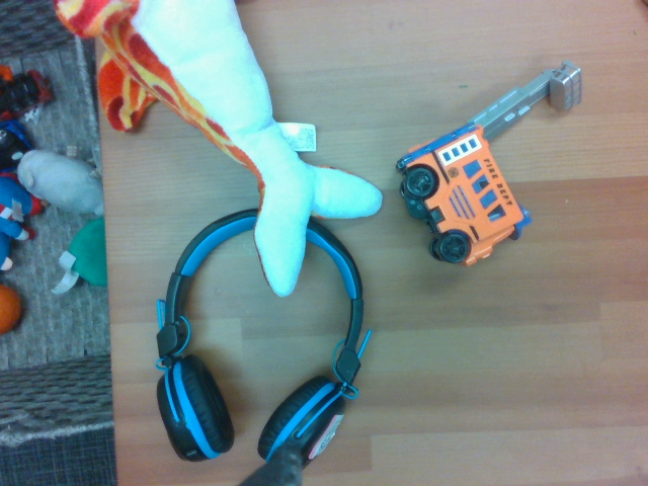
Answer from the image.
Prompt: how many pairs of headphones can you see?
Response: just one pair

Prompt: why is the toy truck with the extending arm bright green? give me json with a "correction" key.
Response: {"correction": "the toy truck isn't green, it's mostly orange"}

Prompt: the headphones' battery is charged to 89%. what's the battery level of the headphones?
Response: 89%

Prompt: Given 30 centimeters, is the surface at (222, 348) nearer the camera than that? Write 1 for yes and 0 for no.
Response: 0

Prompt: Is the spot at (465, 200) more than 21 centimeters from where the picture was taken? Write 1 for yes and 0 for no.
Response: 1

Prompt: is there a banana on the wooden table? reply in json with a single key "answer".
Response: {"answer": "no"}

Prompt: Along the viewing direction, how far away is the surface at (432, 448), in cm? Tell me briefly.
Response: Maybe 42.8 centimeters.

